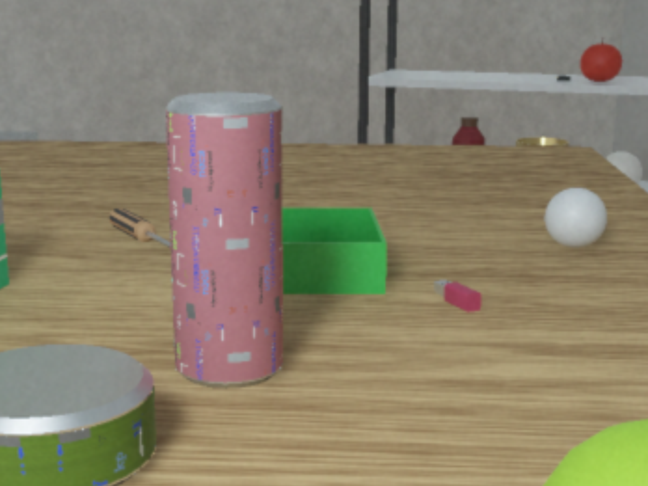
depth at the ball at (x=576, y=218):
70.6 cm
depth at the tray at (x=334, y=259):
61.2 cm
depth at the plug at (x=459, y=295):
58.9 cm
depth at the point at (x=49, y=177):
98.1 cm
depth at the point at (x=289, y=228):
70.5 cm
depth at the point at (x=161, y=179):
97.4 cm
camera depth of the point at (x=581, y=464):
26.6 cm
distance from camera to the point at (x=224, y=144):
43.8 cm
